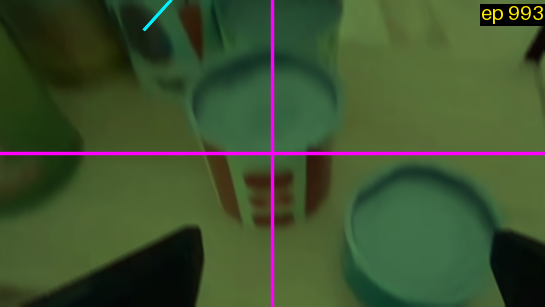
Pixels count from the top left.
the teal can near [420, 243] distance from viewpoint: 6.7 inches
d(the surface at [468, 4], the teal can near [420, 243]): 11.5 inches
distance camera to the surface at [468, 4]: 14.6 inches
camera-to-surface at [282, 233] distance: 7.8 inches
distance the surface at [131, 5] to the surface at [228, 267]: 5.2 inches
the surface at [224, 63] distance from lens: 7.5 inches
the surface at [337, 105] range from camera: 6.6 inches
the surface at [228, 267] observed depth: 7.5 inches
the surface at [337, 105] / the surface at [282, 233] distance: 2.7 inches
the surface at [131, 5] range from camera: 8.2 inches
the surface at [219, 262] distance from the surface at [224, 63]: 3.5 inches
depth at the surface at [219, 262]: 7.6 inches
